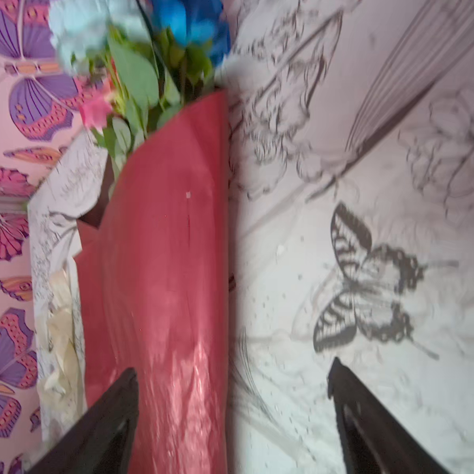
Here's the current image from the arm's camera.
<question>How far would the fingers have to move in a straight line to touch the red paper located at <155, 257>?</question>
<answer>0.128 metres</answer>
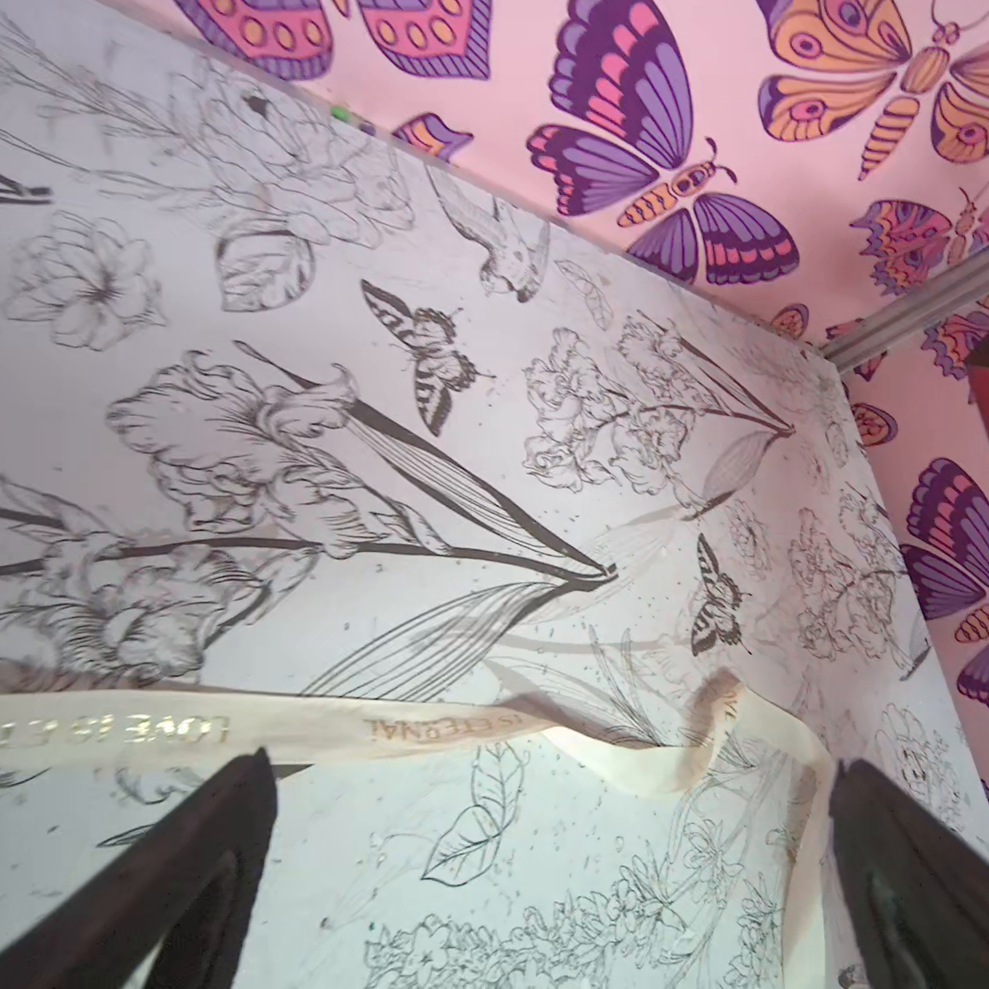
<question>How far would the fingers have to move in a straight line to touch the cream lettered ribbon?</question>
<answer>0.190 metres</answer>
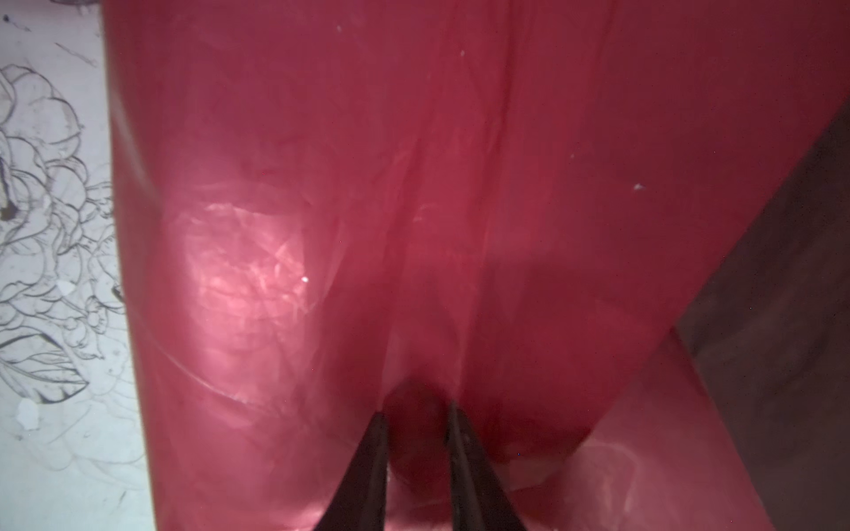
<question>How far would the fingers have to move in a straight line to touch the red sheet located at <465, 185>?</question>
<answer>0.073 metres</answer>
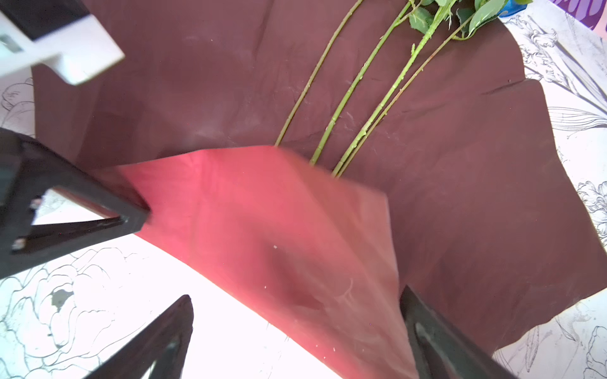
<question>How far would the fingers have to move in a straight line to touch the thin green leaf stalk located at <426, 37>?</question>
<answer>0.314 metres</answer>
